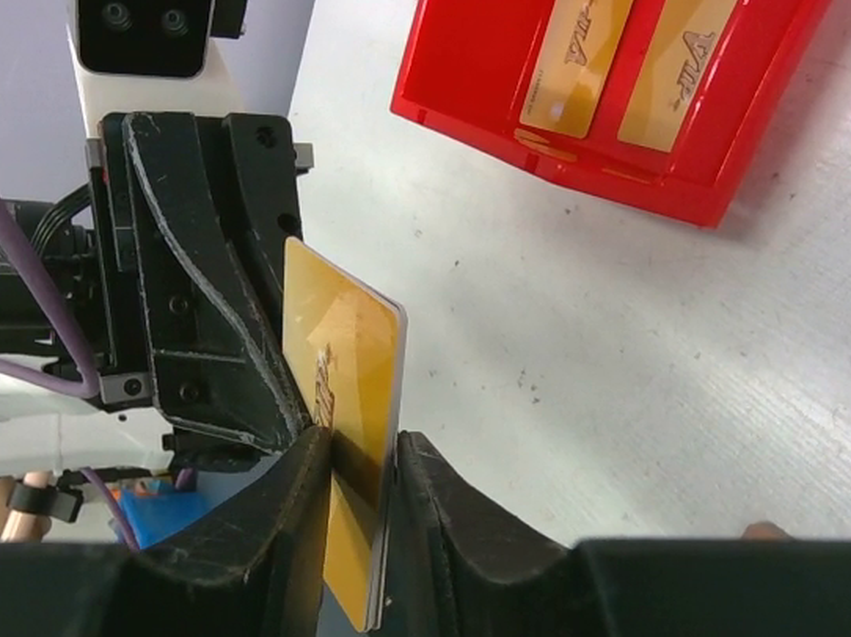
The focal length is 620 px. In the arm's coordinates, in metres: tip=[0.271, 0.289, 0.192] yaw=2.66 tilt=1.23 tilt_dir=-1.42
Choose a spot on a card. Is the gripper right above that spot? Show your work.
Card: pixel (344, 331)
Going straight down, the gripper lands at: (769, 410)
Error right in the picture ≈ 0.009 m (measured in the arm's xy plane; from this camera angle, the point appears left of the landing spot)
Error up in the picture ≈ 0.026 m
Picture right, in the arm's axes = (cos(yaw), sin(yaw)) = (cos(2.66), sin(2.66)) = (-0.886, 0.463)
Picture up, in the arm's axes = (-sin(yaw), cos(yaw)) = (-0.463, -0.886)
Move = error right × picture right + error up × picture up = 0.009 × (-0.886, 0.463) + 0.026 × (-0.463, -0.886) = (-0.020, -0.019) m
New position = tip + move = (0.271, 0.289) + (-0.020, -0.019) = (0.251, 0.270) m
Length of the move = √((-0.020)² + (-0.019)²) = 0.028 m
Lined up (within 0.02 m)? 0.028 ≥ 0.02, so no
